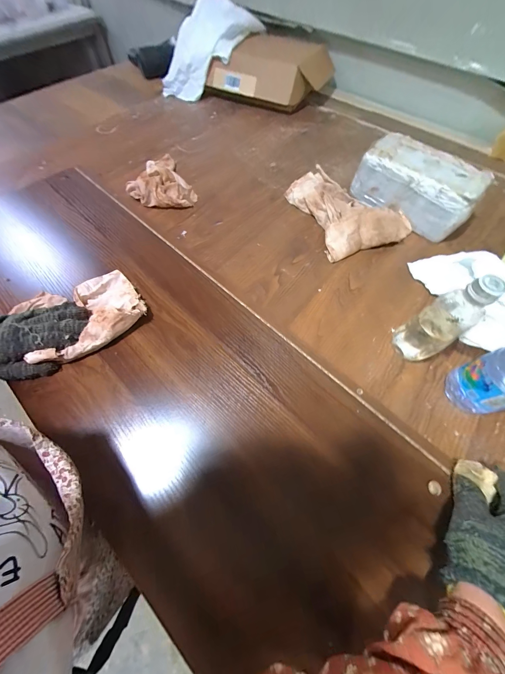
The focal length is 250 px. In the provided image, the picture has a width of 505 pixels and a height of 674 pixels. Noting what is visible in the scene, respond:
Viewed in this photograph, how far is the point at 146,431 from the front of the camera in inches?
13.17

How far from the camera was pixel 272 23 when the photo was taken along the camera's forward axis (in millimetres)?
964

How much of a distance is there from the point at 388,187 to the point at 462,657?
2.210 ft

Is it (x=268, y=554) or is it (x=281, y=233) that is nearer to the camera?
(x=268, y=554)

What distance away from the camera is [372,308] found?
457 millimetres

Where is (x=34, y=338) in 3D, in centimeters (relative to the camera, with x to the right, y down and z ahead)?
(-29.9, 0.1, 34.1)

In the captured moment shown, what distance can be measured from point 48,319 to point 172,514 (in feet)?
1.074

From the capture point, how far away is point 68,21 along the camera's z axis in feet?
4.476

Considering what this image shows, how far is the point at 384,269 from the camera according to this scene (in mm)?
502

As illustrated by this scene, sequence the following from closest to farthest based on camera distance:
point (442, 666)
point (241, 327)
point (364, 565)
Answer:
point (442, 666), point (364, 565), point (241, 327)

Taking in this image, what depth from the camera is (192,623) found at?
10.59 inches

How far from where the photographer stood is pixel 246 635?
0.852ft

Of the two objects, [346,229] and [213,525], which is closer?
[213,525]

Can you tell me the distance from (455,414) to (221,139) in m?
0.880

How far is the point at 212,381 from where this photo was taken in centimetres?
36.6

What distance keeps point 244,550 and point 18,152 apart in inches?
41.60

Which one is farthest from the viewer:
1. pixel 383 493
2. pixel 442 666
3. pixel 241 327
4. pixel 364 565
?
pixel 241 327

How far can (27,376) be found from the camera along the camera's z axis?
1.149ft

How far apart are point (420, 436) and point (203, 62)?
1.296 m

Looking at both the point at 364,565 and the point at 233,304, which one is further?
the point at 233,304

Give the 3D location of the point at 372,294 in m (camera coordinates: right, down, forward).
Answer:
(0.228, -0.082, 0.473)

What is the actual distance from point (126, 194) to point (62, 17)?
174.7 cm

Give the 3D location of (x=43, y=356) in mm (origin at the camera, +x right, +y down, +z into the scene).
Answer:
(-287, 27, 342)
